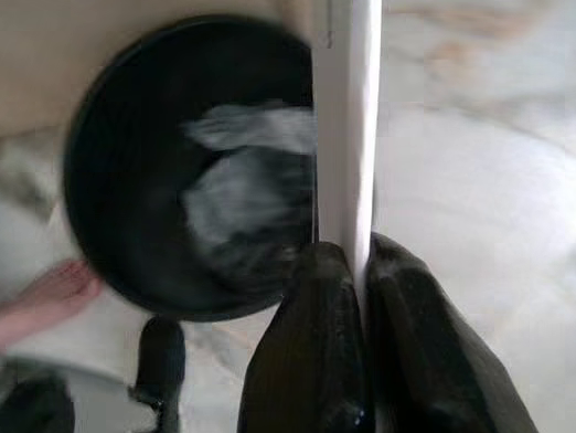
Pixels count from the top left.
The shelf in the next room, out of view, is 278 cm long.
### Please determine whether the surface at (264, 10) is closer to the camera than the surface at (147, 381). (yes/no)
yes

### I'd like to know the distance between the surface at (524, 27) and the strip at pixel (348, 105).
about 701 millimetres

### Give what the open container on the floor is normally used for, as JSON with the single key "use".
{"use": "holding things"}

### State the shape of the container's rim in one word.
round

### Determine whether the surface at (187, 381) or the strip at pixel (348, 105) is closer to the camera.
the strip at pixel (348, 105)

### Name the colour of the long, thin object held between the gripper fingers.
white

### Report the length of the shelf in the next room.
278 cm

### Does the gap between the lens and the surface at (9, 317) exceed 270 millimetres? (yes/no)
yes

